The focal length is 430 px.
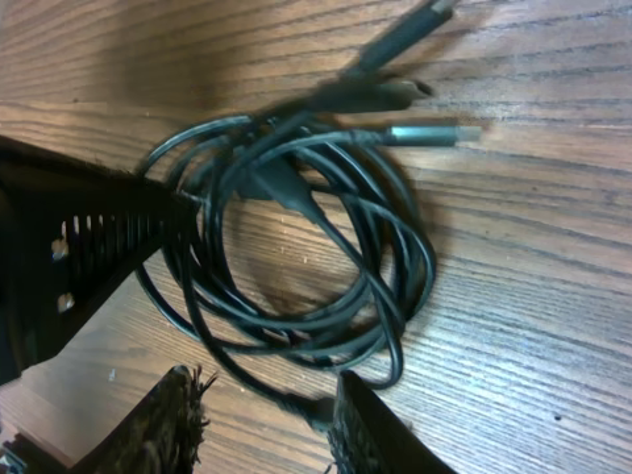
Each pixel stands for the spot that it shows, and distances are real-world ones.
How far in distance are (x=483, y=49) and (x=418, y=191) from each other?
0.053m

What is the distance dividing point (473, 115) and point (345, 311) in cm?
9.6

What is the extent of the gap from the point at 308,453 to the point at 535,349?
0.458 feet

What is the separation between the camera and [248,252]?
0.219 m

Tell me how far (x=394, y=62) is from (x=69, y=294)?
5.67 inches

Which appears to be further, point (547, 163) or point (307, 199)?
point (307, 199)

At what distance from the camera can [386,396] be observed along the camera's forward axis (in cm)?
20.7

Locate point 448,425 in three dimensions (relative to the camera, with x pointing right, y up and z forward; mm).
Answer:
(58, -84, 197)

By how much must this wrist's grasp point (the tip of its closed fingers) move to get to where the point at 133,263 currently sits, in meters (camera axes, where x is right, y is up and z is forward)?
(-0.062, 0.024, 0.069)

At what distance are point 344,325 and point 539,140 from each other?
0.109m

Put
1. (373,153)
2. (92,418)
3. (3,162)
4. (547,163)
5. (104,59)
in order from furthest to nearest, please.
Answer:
(92,418), (104,59), (373,153), (547,163), (3,162)

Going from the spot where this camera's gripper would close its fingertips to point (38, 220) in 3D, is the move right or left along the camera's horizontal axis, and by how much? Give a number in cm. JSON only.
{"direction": "left", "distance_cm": 7.3}

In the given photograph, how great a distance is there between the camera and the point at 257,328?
222mm

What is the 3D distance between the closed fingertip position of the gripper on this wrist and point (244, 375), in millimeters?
153

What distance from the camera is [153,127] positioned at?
0.224m

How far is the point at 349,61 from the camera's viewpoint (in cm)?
16.8

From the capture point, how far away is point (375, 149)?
0.564 ft

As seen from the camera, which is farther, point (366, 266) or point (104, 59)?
point (104, 59)

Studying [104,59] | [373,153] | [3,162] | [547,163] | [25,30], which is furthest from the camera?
[25,30]

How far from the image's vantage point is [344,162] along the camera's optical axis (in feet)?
0.572

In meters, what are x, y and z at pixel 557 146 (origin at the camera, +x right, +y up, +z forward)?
(0.078, 0.029, 0.147)

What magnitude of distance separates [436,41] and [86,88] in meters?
0.199

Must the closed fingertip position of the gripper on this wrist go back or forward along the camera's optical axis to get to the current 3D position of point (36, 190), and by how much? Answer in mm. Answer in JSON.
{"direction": "forward", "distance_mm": 22}

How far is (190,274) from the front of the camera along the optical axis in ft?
0.683

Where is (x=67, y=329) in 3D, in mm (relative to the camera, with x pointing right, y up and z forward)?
(-85, -32, 138)

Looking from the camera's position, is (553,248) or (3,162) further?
(553,248)

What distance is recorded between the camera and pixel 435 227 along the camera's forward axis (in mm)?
173
